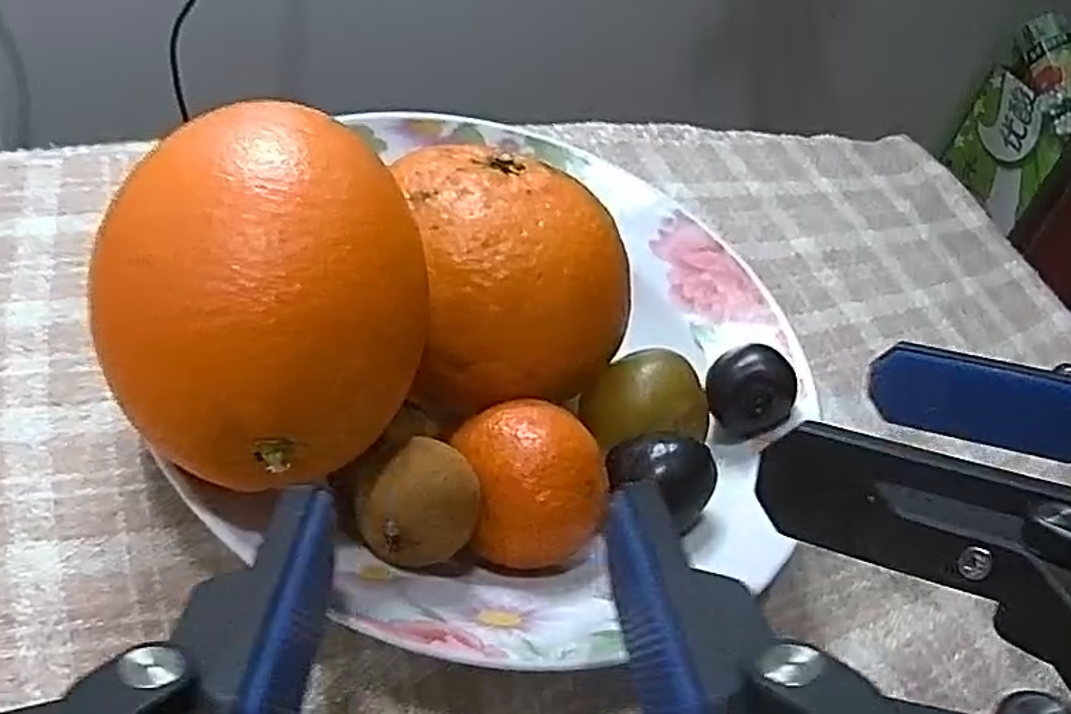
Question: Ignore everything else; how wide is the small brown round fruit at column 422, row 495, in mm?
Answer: ~26 mm.

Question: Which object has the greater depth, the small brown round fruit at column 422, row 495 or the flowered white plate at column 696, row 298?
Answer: The flowered white plate.

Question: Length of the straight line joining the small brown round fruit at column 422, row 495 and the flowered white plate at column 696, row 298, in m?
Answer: ~0.124 m.

